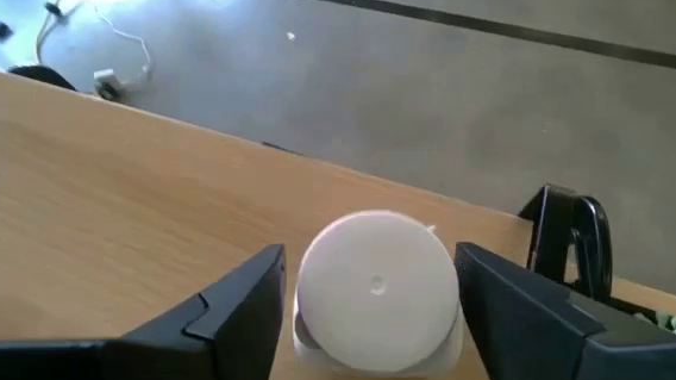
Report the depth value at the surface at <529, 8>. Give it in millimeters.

1630 millimeters

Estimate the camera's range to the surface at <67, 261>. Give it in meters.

0.190 meters

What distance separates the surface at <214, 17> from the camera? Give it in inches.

66.7 inches

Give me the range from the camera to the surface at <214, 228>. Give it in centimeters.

19.5 centimeters

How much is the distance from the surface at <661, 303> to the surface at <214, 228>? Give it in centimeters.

32.2 centimeters

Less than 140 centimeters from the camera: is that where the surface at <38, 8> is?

No

